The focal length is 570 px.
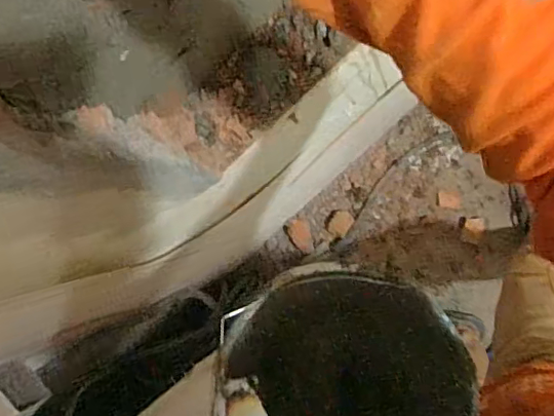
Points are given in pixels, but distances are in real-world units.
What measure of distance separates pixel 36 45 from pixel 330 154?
1134 mm

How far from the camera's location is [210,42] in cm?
64.9

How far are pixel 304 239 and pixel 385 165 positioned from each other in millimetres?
296

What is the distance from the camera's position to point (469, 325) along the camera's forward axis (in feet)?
4.666

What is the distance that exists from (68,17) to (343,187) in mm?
1157

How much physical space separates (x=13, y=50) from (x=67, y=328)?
47.1cm

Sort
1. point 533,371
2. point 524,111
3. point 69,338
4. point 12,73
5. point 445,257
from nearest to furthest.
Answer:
point 524,111
point 12,73
point 533,371
point 69,338
point 445,257

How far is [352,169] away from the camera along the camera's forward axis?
4.961 ft

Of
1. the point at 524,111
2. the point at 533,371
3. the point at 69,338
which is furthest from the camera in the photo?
the point at 69,338

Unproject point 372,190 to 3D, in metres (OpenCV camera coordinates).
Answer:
(0.259, -0.047, 1.519)

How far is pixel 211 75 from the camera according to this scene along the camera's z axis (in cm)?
65.7

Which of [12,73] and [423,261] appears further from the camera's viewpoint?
[423,261]

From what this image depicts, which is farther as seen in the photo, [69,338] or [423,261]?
[423,261]

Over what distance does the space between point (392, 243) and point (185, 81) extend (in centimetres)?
97.7

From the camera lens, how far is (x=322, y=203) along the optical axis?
5.037 ft

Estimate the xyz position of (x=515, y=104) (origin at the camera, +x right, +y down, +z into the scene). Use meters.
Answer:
(0.114, -0.050, 0.263)

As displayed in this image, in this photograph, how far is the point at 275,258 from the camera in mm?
1571

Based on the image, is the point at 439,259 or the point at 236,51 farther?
the point at 439,259

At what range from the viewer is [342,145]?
59.02 inches

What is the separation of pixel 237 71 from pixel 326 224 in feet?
3.047

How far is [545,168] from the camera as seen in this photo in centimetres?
28.8

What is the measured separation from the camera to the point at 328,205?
1.536 meters

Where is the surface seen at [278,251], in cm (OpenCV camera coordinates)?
(0.7, 11.8, 156.7)
